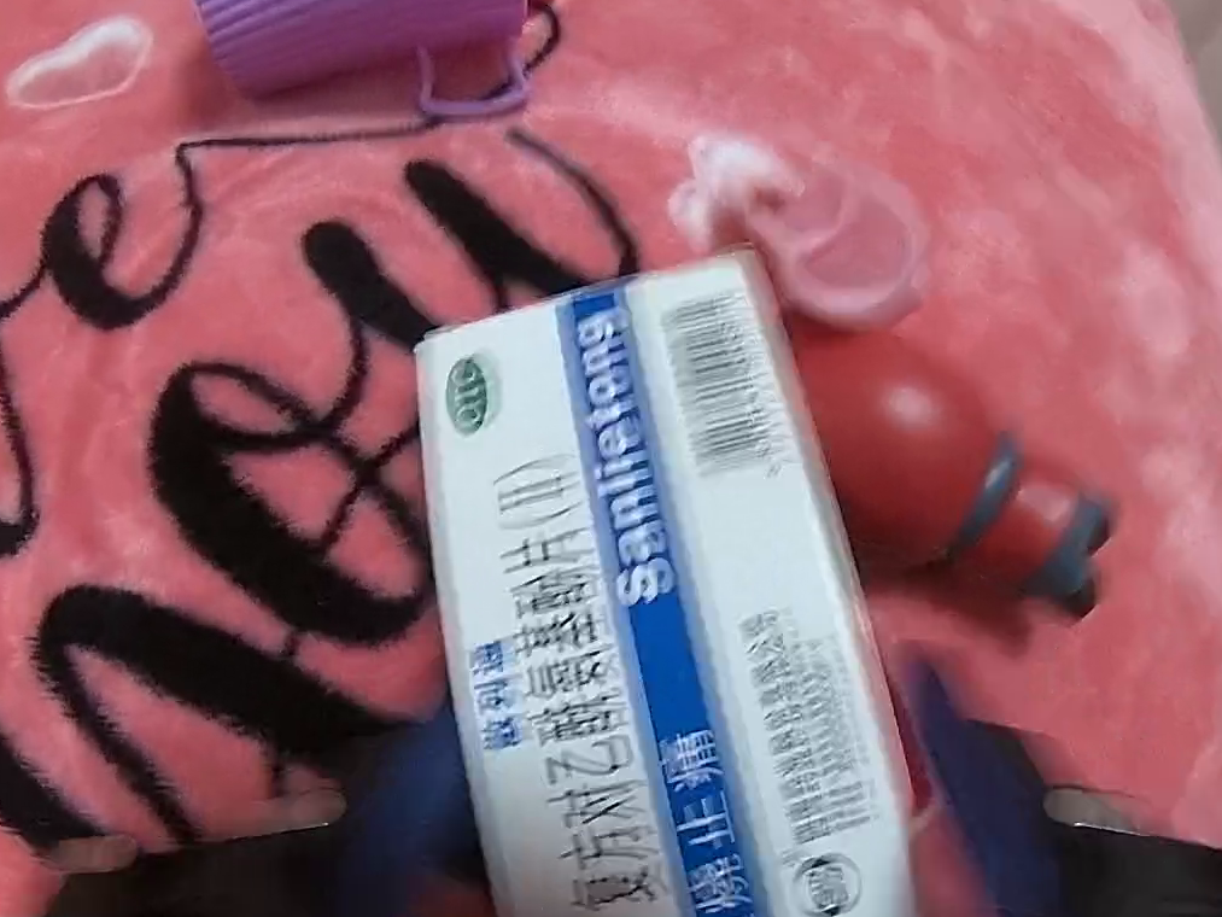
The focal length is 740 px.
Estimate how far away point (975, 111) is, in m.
0.244
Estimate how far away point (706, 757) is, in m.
0.091
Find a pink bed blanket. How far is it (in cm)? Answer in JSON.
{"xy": [999, 167], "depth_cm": 22.6}
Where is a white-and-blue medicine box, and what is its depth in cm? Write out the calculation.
Location: (660, 636)
Endpoints: (453, 699), (864, 602)
Apparent span = √((864 - 453)² + (699 - 602)²) = 422 px
True span ≈ 5.9 cm
Distance from the camera = focal length × true span / apparent span = 740 × 5.9 / 422 = 10.3 cm
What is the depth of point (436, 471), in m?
0.109
